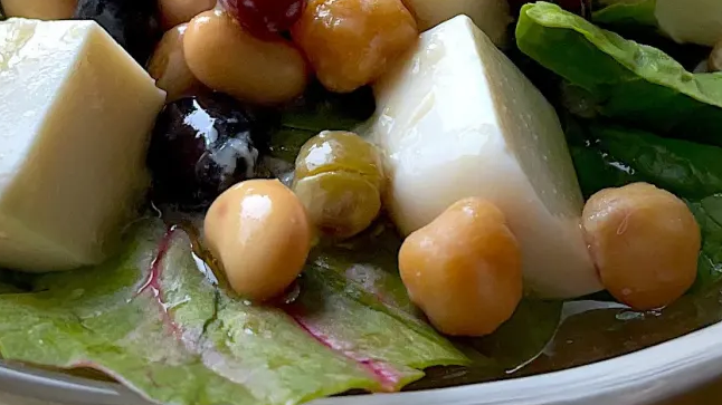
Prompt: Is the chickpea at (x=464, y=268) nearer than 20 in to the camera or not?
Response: Yes

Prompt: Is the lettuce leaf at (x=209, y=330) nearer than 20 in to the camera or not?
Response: Yes

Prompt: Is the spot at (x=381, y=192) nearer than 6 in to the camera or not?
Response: No

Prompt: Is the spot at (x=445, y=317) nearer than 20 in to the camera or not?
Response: Yes

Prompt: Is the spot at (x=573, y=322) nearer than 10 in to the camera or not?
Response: Yes

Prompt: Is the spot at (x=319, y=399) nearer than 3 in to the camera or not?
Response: No

